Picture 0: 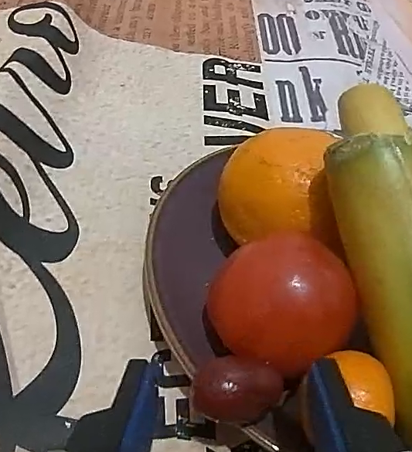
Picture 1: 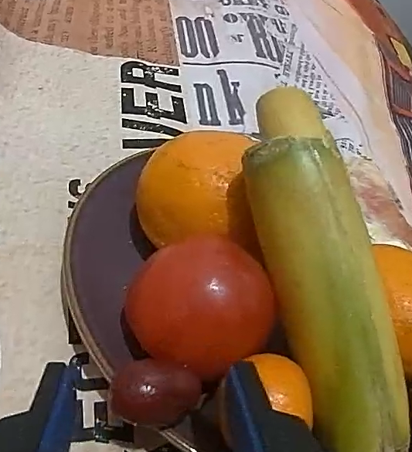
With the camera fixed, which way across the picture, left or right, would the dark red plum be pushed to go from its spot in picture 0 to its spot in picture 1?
left

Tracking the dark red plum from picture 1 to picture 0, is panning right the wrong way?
no

